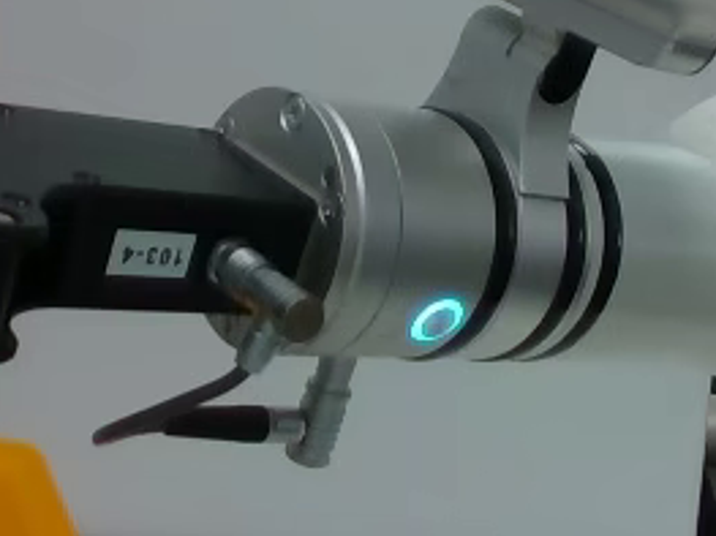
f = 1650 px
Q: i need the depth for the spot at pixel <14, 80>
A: It's 0.881 m away.
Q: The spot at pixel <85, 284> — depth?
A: 0.342 m.
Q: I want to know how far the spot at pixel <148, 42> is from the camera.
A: The camera is 0.863 m from the spot at pixel <148, 42>.
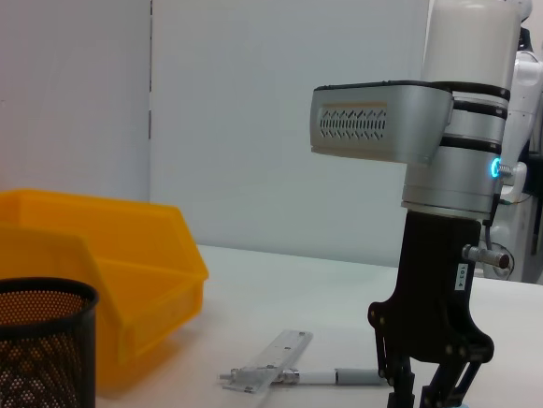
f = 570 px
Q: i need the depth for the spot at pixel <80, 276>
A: It's 0.406 m away.
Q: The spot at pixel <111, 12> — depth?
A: 0.740 m.
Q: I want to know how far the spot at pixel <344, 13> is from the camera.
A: The camera is 0.783 m from the spot at pixel <344, 13>.
